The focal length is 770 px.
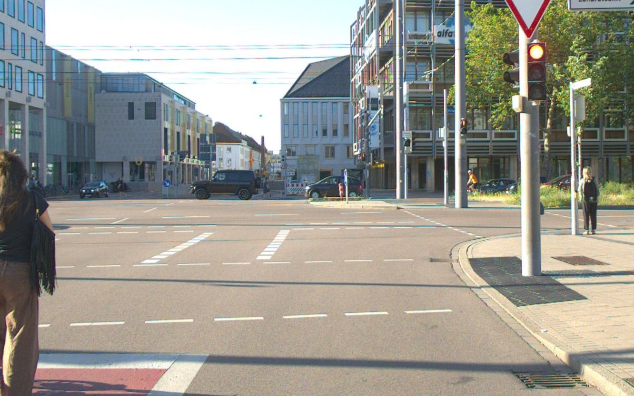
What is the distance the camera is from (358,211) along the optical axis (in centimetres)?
2733

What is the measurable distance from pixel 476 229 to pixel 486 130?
154ft

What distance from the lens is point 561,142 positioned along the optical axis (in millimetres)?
65958

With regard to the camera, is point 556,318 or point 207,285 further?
point 207,285

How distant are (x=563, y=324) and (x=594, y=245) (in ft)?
26.2

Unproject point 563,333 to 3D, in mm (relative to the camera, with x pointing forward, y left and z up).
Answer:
(7217, -2345, -1231)

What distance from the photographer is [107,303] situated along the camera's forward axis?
901 cm

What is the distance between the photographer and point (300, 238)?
1785 centimetres

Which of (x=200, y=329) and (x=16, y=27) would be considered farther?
(x=16, y=27)

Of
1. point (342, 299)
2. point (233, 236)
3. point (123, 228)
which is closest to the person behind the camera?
point (342, 299)

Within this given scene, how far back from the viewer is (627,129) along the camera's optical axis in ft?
217

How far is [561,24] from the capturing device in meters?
58.5

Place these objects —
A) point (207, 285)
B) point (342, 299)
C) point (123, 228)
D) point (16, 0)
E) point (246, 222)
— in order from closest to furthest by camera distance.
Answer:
point (342, 299)
point (207, 285)
point (123, 228)
point (246, 222)
point (16, 0)

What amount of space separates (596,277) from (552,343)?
13.5 ft

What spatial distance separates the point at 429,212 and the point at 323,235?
28.9 ft

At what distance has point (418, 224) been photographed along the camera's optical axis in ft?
72.0

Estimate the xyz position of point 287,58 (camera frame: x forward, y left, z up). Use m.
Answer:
(37.03, 1.42, 6.42)

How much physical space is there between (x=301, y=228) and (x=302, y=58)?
18.2 meters

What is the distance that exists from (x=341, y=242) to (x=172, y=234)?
501 centimetres

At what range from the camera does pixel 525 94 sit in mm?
60049

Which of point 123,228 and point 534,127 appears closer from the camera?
point 123,228

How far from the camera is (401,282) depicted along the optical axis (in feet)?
34.9

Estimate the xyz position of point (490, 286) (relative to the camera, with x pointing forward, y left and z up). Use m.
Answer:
(10.27, -2.34, -1.14)
